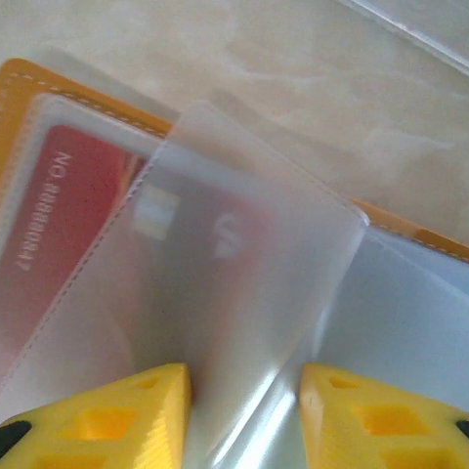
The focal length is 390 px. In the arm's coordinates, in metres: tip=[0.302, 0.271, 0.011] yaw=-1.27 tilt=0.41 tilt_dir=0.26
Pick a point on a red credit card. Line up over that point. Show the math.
Red credit card: at (63, 220)
Going straight down, the gripper lands at: (246, 383)
Error right in the picture ≈ -0.041 m
Error up in the picture ≈ 0.040 m
Picture right, in the arm's axes = (cos(yaw), sin(yaw)) = (cos(-1.27), sin(-1.27)) = (0.296, -0.955)
Picture up, in the arm's axes = (-sin(yaw), cos(yaw)) = (0.955, 0.296)
Move = error right · picture right + error up · picture up = -0.041 · (0.296, -0.955) + 0.040 · (0.955, 0.296) = (0.026, 0.051) m
New position = tip + move = (0.302, 0.271) + (0.026, 0.051) = (0.328, 0.322) m
Distance to move = √(0.026² + 0.051²) = 0.057 m
Lined up before moving (within 0.02 m)? 0.057 ≥ 0.02, so no
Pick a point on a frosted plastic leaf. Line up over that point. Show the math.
Frosted plastic leaf: at (243, 245)
Going straight down, the gripper lands at: (246, 383)
Error right in the picture ≈ 0.000 m
Error up in the picture ≈ 0.034 m
Picture right, in the arm's axes = (cos(yaw), sin(yaw)) = (cos(-1.27), sin(-1.27)) = (0.296, -0.955)
Picture up, in the arm's axes = (-sin(yaw), cos(yaw)) = (0.955, 0.296)
Move = error right · picture right + error up · picture up = 0.000 · (0.296, -0.955) + 0.034 · (0.955, 0.296) = (0.032, 0.010) m
New position = tip + move = (0.302, 0.271) + (0.032, 0.010) = (0.334, 0.281) m
Distance to move = √(0.032² + 0.010²) = 0.034 m
Lined up before moving (within 0.02 m)? 0.034 ≥ 0.02, so no
